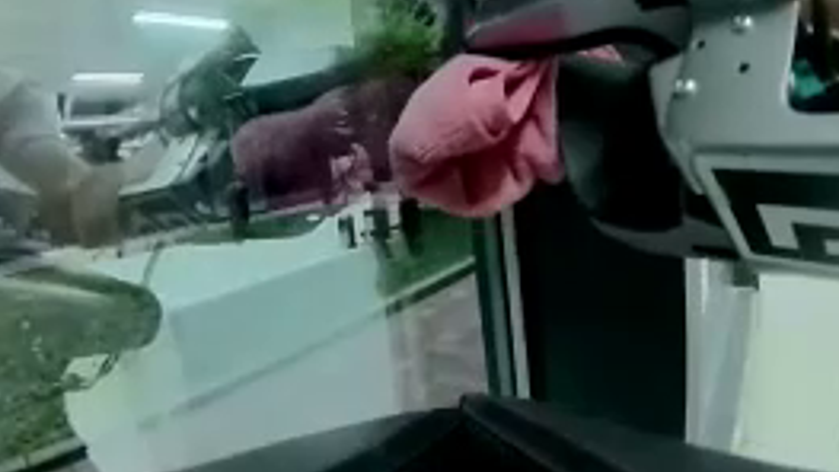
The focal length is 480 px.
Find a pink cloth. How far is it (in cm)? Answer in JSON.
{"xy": [473, 135], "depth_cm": 16.2}
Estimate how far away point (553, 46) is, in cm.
17.7
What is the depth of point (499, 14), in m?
0.191
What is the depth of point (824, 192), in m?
0.081
